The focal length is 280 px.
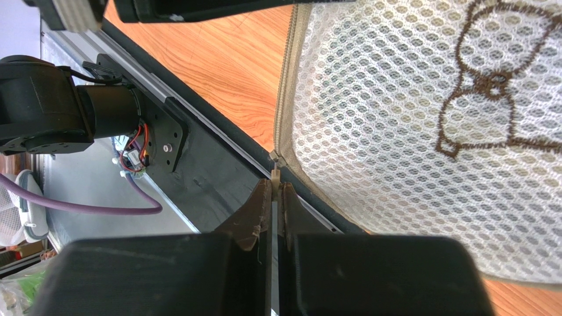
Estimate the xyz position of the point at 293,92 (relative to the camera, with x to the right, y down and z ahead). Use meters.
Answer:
(0.007, -0.028, 0.122)

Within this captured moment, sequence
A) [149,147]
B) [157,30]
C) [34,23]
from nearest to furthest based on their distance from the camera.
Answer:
[157,30], [149,147], [34,23]

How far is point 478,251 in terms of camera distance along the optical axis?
0.107 m

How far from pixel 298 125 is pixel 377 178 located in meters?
0.041

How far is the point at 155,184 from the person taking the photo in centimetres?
38.5

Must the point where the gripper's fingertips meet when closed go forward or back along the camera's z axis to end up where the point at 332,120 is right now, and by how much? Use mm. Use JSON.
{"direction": "back", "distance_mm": 30}

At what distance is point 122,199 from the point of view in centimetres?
44.6

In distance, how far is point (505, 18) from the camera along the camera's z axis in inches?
3.22

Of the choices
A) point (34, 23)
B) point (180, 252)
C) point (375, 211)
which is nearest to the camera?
point (180, 252)

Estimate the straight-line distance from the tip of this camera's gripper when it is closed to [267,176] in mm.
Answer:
129

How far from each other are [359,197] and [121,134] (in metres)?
0.319

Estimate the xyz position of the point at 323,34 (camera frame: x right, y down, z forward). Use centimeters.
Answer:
(1.8, -4.7, 10.8)

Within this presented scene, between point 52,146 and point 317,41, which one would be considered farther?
point 52,146

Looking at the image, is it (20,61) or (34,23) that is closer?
(20,61)

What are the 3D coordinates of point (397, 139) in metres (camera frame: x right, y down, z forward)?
(0.046, -0.007, 0.108)

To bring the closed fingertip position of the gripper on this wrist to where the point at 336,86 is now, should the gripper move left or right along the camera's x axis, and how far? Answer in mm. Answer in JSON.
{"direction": "right", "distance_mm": 24}

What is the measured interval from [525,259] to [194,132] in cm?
29.3

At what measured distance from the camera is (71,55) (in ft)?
1.502

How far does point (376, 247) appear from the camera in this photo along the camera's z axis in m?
0.034

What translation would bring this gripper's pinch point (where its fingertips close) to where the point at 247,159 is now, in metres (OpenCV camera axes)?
(-0.029, -0.015, 0.138)

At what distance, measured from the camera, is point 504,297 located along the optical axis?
0.181 m

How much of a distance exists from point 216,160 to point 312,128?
202 mm

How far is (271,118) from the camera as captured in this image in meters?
0.257

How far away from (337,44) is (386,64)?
0.79 inches

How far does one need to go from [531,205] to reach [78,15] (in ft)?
0.465

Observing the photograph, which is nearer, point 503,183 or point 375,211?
point 503,183

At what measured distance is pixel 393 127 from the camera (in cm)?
10.7
